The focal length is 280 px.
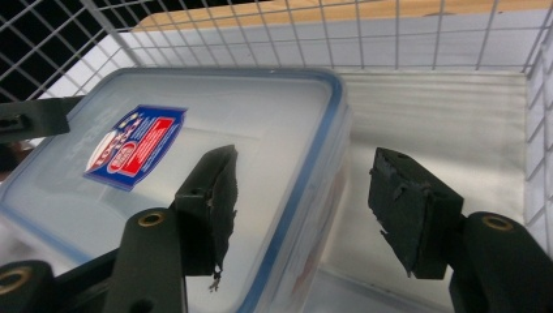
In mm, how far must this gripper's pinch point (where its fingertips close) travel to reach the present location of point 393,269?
73

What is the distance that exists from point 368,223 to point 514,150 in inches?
3.42

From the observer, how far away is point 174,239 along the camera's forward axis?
6.0 centimetres

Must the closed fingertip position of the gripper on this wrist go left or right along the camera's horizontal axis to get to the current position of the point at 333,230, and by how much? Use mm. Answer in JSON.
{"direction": "right", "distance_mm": 24}

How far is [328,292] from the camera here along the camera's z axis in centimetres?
15.4

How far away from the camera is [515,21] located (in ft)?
0.72

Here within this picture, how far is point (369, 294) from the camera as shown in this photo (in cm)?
14.6

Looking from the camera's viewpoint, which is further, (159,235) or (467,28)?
(467,28)

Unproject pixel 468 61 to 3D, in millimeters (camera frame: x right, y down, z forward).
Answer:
(144, -71, 208)

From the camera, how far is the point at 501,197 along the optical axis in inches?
5.49

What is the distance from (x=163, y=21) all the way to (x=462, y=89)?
43.9 cm

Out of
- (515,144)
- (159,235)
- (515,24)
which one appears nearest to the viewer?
(159,235)

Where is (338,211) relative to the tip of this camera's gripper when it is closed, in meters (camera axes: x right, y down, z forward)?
(0.028, 0.023, 0.052)

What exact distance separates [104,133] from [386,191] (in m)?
0.18

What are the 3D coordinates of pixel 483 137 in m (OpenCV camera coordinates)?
(0.119, -0.011, 0.160)

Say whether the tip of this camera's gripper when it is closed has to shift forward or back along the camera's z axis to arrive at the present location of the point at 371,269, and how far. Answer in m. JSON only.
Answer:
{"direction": "forward", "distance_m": 0.029}

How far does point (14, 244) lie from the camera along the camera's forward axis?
26.0 centimetres

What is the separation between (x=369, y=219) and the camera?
0.16 m

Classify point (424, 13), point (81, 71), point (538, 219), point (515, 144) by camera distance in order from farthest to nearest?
point (81, 71), point (424, 13), point (515, 144), point (538, 219)

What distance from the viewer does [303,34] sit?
0.31 m

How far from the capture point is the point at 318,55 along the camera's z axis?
278 millimetres

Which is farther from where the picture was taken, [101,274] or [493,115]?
[493,115]

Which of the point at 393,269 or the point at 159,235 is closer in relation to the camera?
the point at 159,235

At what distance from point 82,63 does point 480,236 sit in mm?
583

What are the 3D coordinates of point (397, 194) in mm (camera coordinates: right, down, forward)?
(35, 11, 82)

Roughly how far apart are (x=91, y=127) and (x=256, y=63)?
173 millimetres

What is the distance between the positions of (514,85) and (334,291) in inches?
6.54
